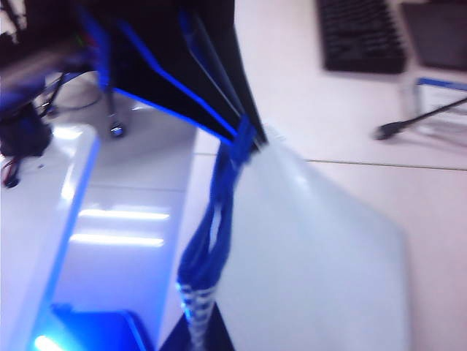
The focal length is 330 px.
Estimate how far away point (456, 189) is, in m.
0.426
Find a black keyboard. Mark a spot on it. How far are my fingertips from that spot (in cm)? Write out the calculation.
Where the fingertips would meet: pixel (206, 303), depth ≈ 9.6 cm
Black keyboard: pixel (361, 32), depth ≈ 58.3 cm
Ahead = object depth - fingertip depth = 58.3 - 9.6 = 48.7 cm
Right of the fingertips ≈ 22.6 cm
Down from the fingertips ≈ -28.5 cm
Straight-line distance = sqrt(ahead^2 + right^2 + down^2) = sqrt(48.7^2 + 22.6^2 + (-28.5)^2) = 60.8 cm
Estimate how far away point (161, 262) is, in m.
1.246
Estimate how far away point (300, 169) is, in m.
0.442
